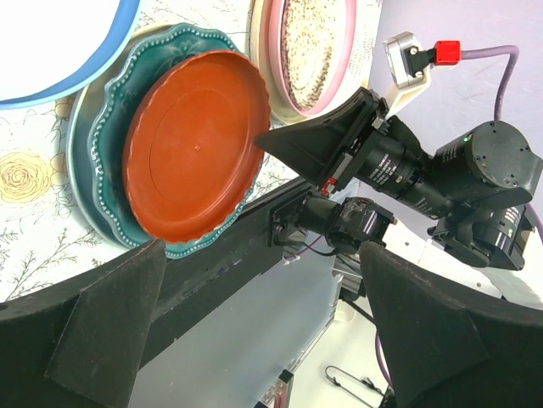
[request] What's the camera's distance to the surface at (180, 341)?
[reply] From the lens, the surface at (180, 341) is about 424 millimeters away.
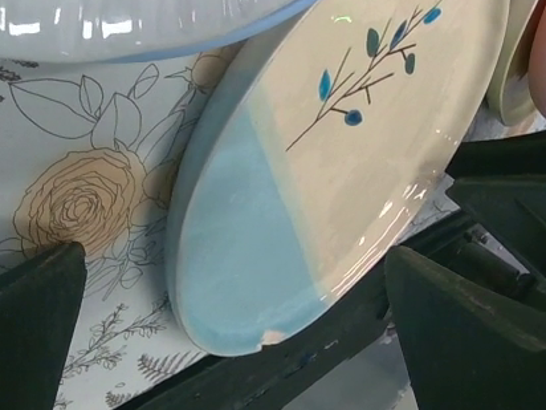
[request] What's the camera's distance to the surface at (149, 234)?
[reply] From the lens, the surface at (149, 234) is about 172 millimeters away.
